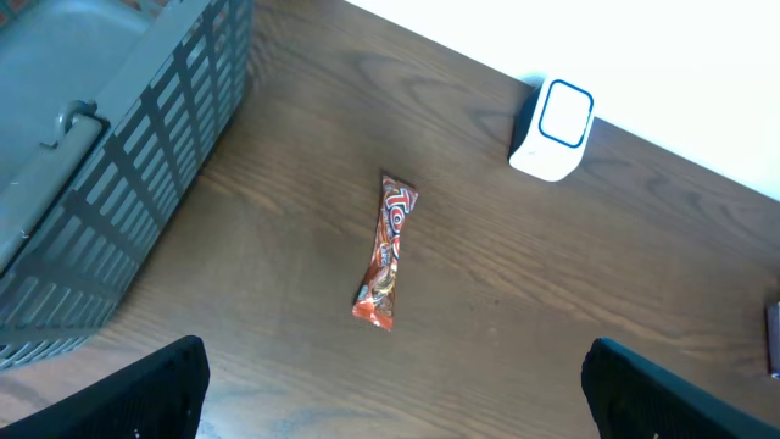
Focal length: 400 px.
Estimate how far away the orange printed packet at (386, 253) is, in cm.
47.7
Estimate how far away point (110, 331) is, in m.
0.388
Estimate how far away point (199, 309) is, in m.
0.416
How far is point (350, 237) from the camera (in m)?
0.486
